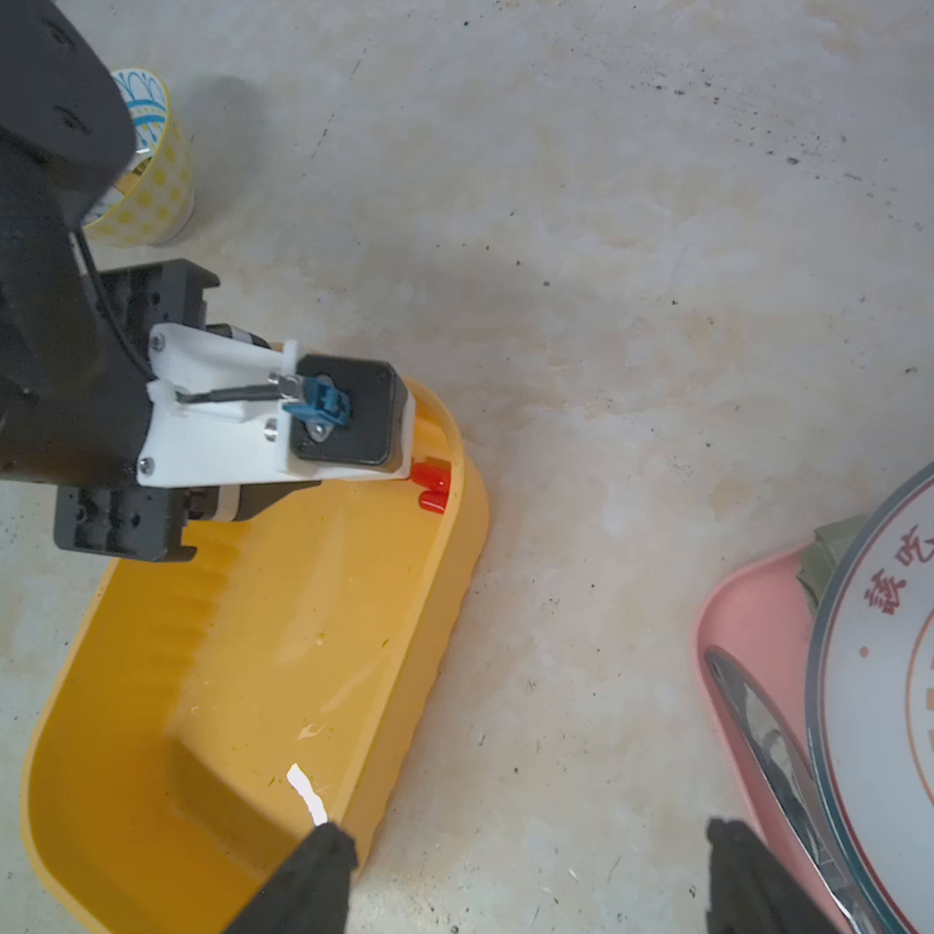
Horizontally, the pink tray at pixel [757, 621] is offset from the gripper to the right.
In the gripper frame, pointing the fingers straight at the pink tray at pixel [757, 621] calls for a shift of 94 mm right and 63 mm down.
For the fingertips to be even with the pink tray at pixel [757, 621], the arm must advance 136 mm.
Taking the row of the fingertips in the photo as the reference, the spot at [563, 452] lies above it.
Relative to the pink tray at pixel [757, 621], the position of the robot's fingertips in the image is lower.
